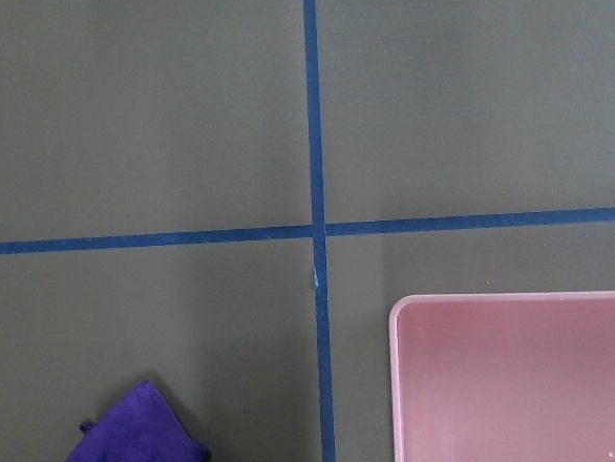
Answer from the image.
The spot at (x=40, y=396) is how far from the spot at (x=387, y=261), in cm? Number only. 30.4
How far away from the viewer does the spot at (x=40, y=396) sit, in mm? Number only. 401
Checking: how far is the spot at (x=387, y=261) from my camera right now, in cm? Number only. 37.4
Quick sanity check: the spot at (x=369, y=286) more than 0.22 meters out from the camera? yep
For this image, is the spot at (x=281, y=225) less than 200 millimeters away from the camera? nope
